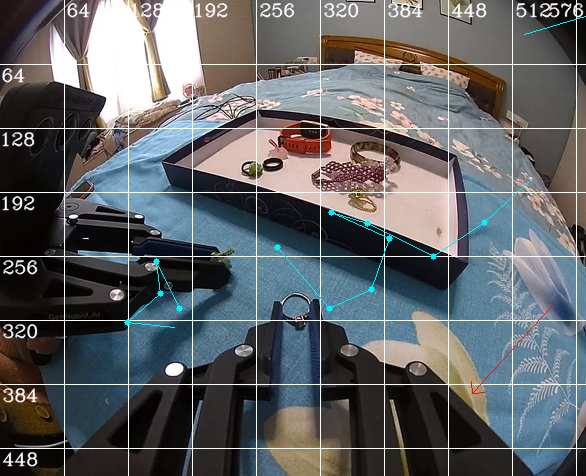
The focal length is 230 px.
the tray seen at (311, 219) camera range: 0.153 m
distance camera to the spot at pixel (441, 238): 0.160 m
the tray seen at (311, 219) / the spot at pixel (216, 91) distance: 2.653 m
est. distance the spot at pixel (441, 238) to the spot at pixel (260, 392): 0.176 m
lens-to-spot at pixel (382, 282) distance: 0.139 m
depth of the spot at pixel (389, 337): 0.116 m
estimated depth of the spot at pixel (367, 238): 0.138 m
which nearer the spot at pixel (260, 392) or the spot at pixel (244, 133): The spot at pixel (260, 392)
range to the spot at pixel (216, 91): 1.920 m
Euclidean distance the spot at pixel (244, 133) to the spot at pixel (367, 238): 0.268 m
